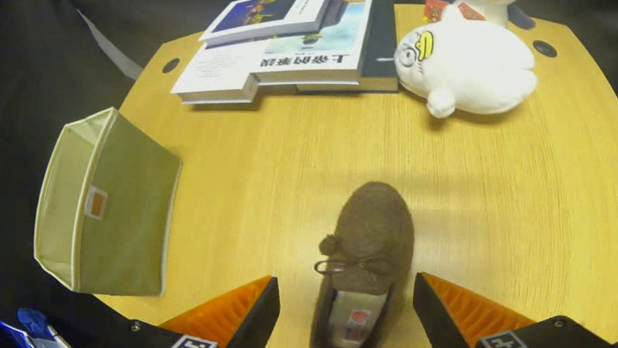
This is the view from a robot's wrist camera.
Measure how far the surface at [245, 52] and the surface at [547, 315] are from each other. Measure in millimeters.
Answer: 622 mm
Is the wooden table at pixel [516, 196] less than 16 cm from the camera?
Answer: no
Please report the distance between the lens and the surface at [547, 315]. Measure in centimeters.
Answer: 18.8 cm
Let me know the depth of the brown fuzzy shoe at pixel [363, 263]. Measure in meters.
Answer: 0.233 m
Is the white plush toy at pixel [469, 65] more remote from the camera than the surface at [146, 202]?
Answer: no
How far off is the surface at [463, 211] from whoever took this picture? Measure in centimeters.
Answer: 28.3 cm
